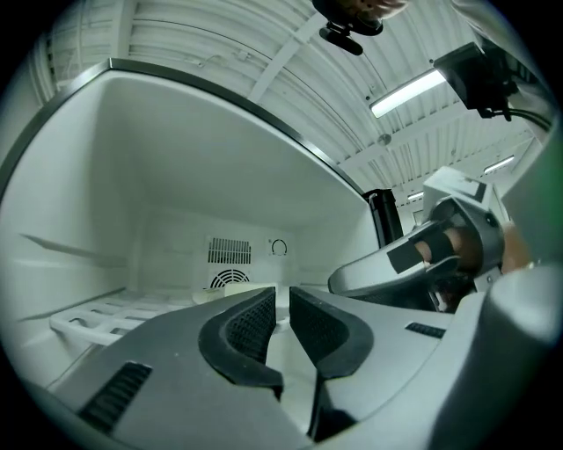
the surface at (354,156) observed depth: 2.65 m
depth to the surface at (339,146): 2.50 m
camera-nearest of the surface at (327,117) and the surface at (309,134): the surface at (327,117)
